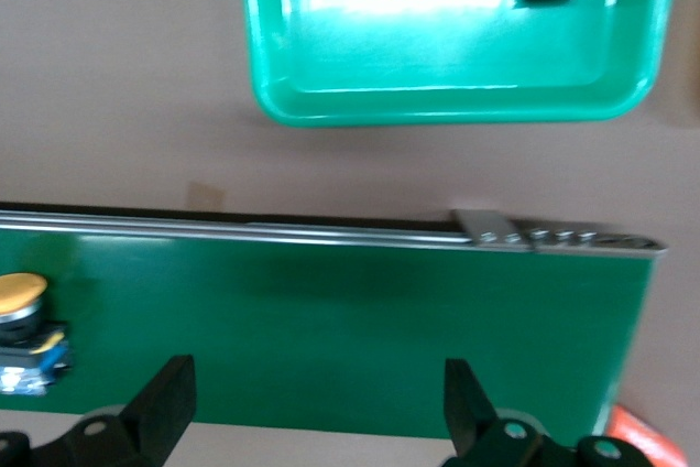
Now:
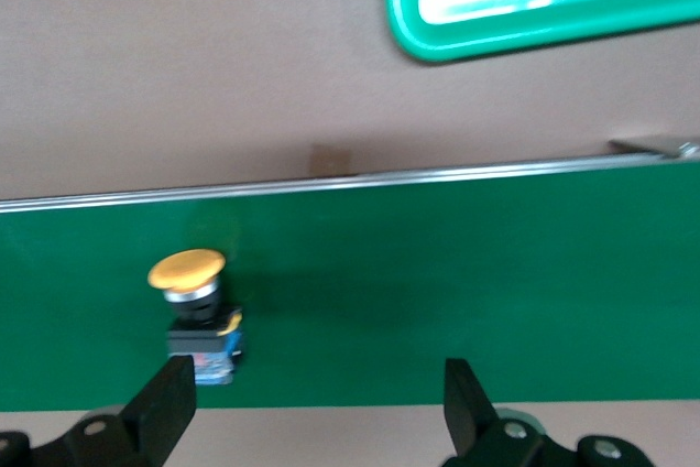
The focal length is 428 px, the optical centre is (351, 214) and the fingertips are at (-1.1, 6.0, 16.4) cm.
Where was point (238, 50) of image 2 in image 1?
[122, 89]
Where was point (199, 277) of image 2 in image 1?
[15, 301]
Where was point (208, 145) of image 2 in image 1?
[85, 169]
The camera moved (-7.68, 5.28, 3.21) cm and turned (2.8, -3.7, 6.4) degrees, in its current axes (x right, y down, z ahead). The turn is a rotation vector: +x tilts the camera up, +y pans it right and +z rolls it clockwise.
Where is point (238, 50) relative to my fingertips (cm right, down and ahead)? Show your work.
In image 1: (122, 89)
Lens distortion: small
Without the rotation = (122, 89) rotated by (-2.8, 3.7, -6.4) degrees = (148, 138)
Parallax in x = 148 - 238 = -90 px
Pixels from centre = 148 - 351 = -203 px
Depth = (focal length * move right - pixels from centre * move ahead) / parallax = (428 * (-7.68) - (-203) * 3.21) / (-90) = (-3287.04 - (-651.63)) / (-90) = -2635.41 / (-90) = 29.3 cm
Right of the camera = (x - centre x) * depth / focal length = (238 - 351) * 29.3 / 428 = -7.7 cm
Down from the camera = (y - centre y) * depth / focal length = (50 - 214) * 29.3 / 428 = -11.2 cm
From the fingertips = (right, down, depth) - fingertips = (-7.7, -11.2, 29.3) - (-1.1, 6.0, 16.4) = (-6.6, -17.2, 12.9) cm
Is that point where the fingertips would close? no
